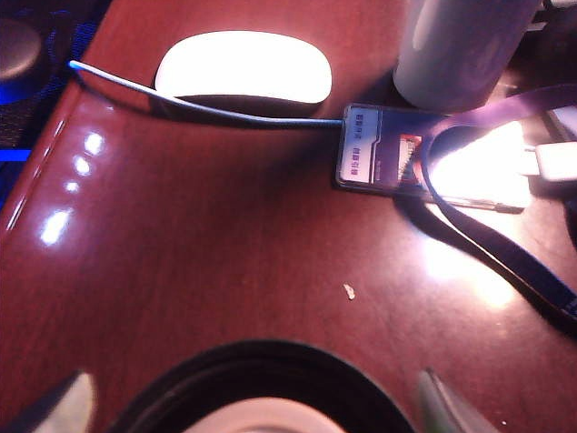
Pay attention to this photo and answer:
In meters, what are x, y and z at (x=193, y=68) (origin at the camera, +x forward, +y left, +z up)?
(0.268, 0.061, 0.095)

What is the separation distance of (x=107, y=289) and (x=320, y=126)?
151 millimetres

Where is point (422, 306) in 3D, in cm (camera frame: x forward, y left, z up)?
(19.7, -6.4, -4.3)

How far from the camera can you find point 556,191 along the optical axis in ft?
0.75

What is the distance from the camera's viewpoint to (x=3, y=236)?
0.705 ft

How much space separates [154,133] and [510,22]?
0.671ft

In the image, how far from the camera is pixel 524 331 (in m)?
0.19

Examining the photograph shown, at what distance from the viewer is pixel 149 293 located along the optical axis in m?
0.20

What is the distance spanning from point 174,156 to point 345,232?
0.11 meters

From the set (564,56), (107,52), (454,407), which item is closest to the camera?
(454,407)

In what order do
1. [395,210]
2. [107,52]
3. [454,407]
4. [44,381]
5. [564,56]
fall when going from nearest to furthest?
[454,407] < [44,381] < [395,210] < [564,56] < [107,52]

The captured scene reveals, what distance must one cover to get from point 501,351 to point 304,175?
13.1 cm

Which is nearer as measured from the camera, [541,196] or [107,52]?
[541,196]

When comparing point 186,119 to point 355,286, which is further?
point 186,119

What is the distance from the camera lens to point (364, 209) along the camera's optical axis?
0.23 m

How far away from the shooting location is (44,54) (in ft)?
1.32

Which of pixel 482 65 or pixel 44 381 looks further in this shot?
pixel 482 65

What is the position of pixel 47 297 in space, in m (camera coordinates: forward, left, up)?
(0.198, 0.114, -0.038)

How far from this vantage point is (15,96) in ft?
1.27

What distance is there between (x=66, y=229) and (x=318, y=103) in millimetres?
161

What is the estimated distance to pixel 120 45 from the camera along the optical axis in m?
0.30

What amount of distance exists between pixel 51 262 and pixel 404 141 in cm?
20.2

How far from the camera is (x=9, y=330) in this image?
0.623 feet
